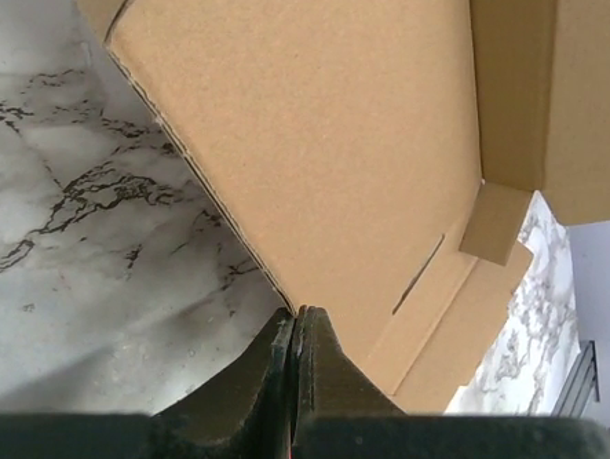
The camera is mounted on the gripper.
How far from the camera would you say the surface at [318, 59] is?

160 mm

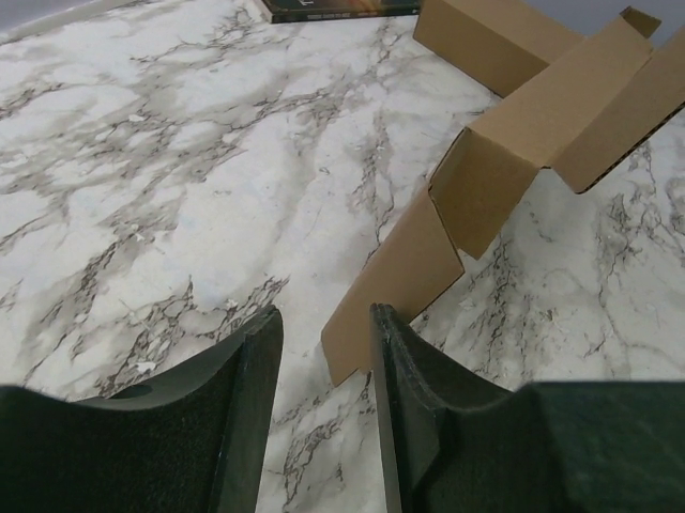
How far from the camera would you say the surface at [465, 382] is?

79 mm

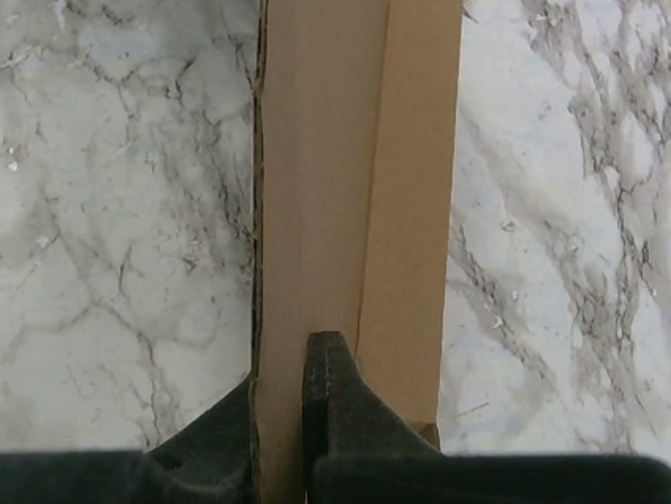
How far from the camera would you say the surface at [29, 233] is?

332 mm

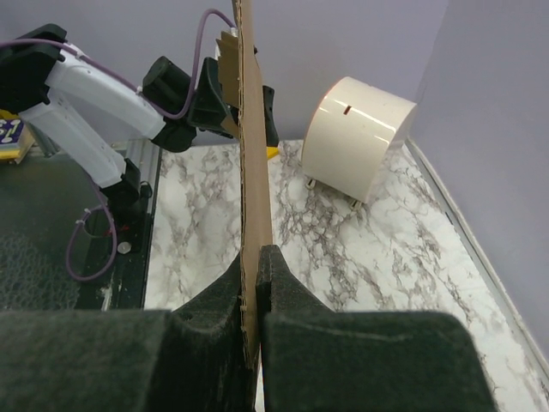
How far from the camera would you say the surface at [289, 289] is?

91 mm

